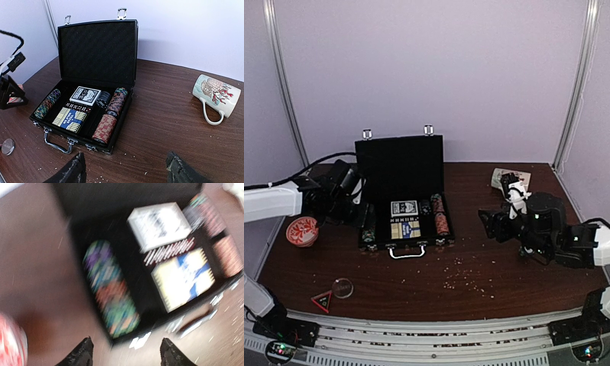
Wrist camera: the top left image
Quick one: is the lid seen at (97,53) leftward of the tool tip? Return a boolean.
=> true
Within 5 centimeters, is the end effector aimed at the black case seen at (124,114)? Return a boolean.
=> false
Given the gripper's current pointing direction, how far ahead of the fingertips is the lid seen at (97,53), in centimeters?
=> The axial distance from the jaws to the lid seen at (97,53) is 35.7 centimeters.
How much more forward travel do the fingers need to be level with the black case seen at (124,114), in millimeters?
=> The gripper's remaining advance to be level with the black case seen at (124,114) is 220 millimeters.
